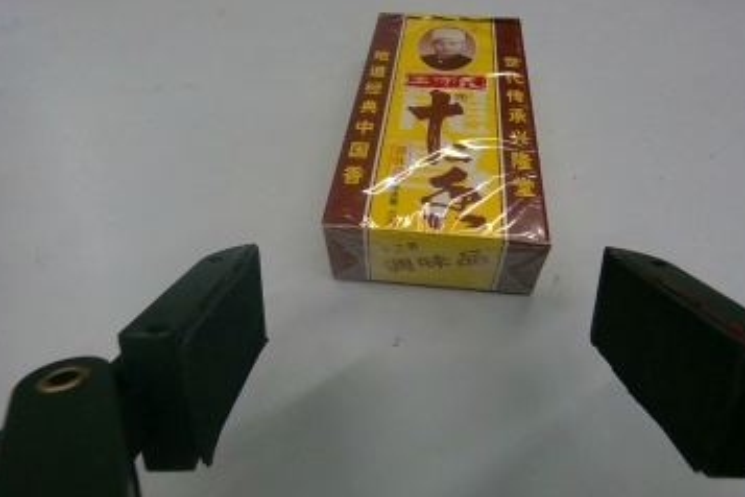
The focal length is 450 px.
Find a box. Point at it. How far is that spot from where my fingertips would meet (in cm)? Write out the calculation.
Where the fingertips would meet: at (422, 276), depth ≈ 11.4 cm
Box: at (435, 218), depth ≈ 11.9 cm
Ahead = object depth - fingertip depth = 11.9 - 11.4 = 0.5 cm
Right of the fingertips ≈ 0.4 cm
Down from the fingertips ≈ -1.5 cm
Total distance = √(ahead² + right² + down²) = √(0.5² + 0.4² + (-1.5)²) = 1.6 cm
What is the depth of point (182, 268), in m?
0.14
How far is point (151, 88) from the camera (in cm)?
20.1
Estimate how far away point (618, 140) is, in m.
0.17
